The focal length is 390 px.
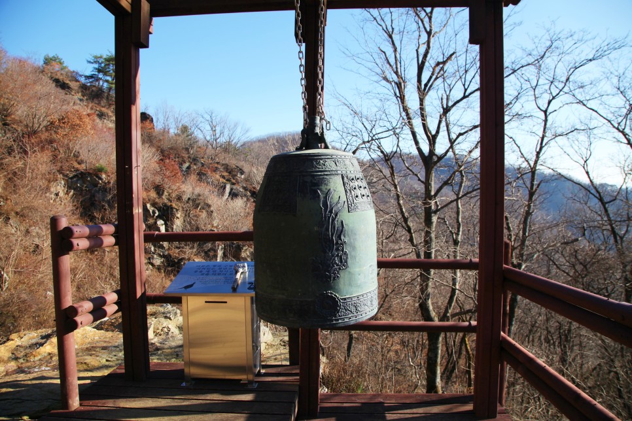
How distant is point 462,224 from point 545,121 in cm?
436

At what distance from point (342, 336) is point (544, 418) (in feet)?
19.9

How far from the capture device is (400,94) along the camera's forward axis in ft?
38.4

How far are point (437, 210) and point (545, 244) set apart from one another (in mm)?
4343

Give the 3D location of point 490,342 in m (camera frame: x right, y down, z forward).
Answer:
(1.16, 0.88, 2.58)

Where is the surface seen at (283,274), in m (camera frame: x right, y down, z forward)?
(-0.16, 0.31, 1.87)

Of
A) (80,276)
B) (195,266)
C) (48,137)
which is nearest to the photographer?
(195,266)

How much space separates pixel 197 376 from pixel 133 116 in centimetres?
204

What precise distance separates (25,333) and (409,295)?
859 cm

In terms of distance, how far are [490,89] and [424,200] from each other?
9141 mm

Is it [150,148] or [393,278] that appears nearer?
[393,278]

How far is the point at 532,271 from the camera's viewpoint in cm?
1307

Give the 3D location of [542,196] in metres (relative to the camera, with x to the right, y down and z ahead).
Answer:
(8.21, -0.51, 14.10)

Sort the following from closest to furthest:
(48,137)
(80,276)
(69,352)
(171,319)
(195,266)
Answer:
1. (69,352)
2. (195,266)
3. (171,319)
4. (80,276)
5. (48,137)

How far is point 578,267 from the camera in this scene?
42.7 ft

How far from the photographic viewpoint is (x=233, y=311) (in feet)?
9.64

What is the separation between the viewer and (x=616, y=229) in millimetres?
12234

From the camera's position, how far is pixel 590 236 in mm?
12859

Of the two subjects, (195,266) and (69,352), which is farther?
(195,266)

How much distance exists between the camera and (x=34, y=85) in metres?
16.5

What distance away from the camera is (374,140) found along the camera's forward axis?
38.6ft

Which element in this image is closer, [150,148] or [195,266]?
[195,266]

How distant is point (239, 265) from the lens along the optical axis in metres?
3.21
